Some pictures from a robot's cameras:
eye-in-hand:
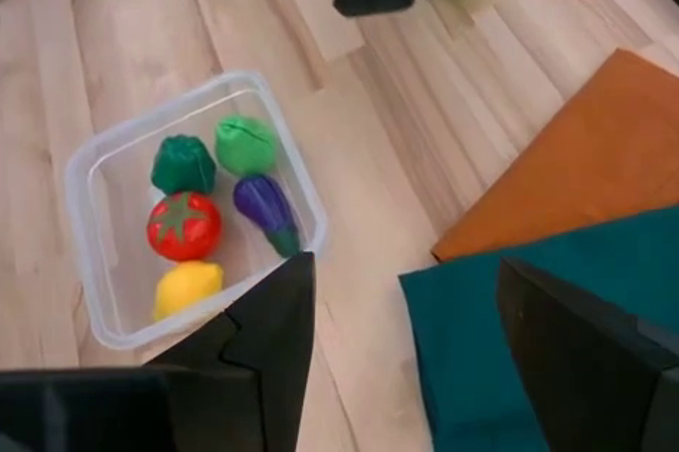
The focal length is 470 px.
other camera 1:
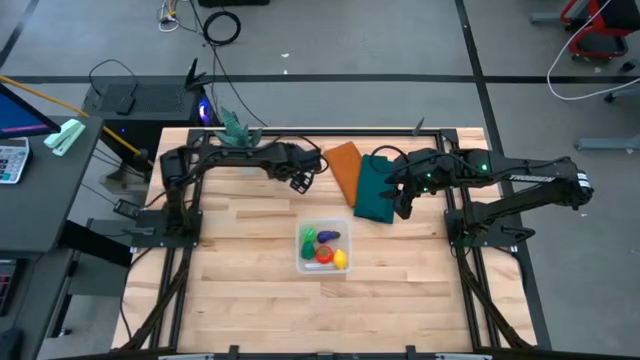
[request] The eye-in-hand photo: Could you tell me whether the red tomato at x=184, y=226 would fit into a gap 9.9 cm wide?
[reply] yes
